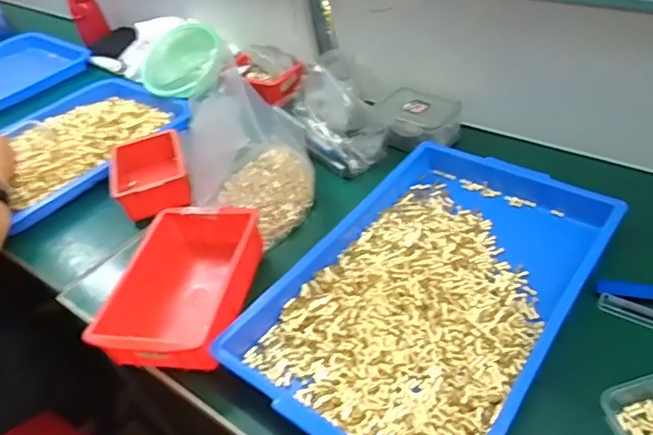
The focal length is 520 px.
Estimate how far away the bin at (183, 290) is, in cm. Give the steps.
Edges: (83, 339), (254, 211)
Actual span: about 25.4 cm
Span in pixels = sqrt((254 - 83)^2 + (339 - 211)^2) = 214 px
Depth = focal length * actual span / span in pixels = 520 * 25.4 / 214 = 61.7 cm
